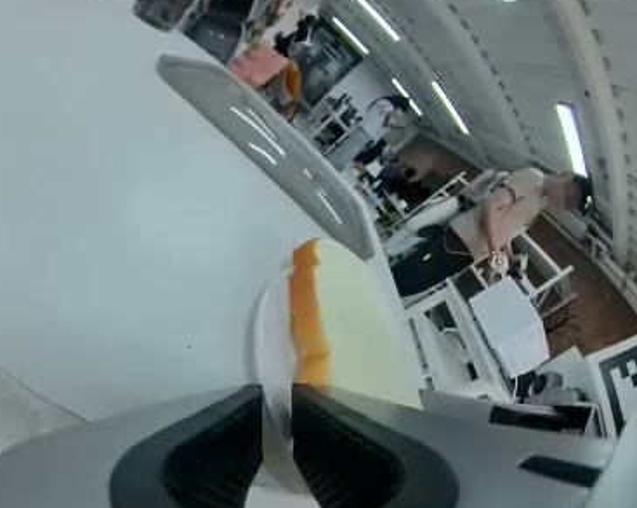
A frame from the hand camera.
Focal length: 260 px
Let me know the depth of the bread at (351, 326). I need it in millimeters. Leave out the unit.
136
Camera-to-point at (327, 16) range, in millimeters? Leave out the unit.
4420
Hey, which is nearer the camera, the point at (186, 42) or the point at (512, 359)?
point at (186, 42)
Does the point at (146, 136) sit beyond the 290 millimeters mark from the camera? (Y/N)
N.
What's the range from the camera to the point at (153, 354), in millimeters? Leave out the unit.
83
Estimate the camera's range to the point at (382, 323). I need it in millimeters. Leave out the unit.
155
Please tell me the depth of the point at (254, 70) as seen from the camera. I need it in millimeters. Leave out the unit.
1893
